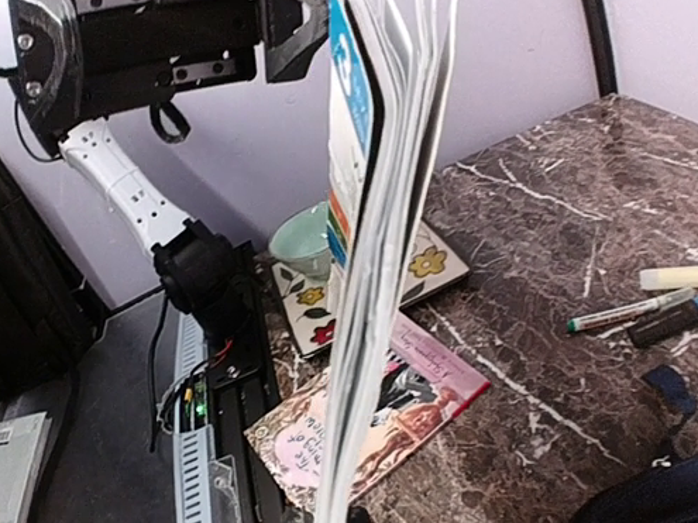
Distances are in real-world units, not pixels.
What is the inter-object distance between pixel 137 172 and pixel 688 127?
773 millimetres

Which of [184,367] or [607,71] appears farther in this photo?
[607,71]

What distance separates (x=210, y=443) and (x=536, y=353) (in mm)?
332

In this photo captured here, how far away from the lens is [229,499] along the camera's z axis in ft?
1.288

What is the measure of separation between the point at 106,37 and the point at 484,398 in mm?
381

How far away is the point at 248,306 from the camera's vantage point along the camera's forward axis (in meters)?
0.608

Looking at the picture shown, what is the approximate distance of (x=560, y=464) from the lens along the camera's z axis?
321 millimetres

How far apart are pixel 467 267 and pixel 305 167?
13.18 inches

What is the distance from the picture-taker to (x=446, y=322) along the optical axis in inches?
19.18

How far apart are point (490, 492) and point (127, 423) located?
0.425 metres

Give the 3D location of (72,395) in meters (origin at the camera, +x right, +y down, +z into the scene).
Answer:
(-0.401, 0.193, 0.604)

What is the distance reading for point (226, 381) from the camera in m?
0.519

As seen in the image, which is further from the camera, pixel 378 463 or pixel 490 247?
pixel 490 247

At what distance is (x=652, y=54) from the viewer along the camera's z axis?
65.3cm

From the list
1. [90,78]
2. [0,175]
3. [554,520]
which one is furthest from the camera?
[0,175]

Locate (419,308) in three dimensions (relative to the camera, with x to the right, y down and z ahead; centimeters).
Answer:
(7.6, 5.0, 51.8)

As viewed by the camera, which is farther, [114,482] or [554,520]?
[114,482]

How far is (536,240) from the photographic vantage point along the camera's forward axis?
53.3 centimetres

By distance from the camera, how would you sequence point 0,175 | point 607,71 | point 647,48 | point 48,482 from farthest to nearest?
point 607,71 → point 647,48 → point 0,175 → point 48,482

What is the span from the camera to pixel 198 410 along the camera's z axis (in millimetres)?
504

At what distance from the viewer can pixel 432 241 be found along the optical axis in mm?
576

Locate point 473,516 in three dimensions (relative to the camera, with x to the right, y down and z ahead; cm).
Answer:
(9.4, 18.6, 31.5)

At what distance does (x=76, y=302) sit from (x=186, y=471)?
394mm
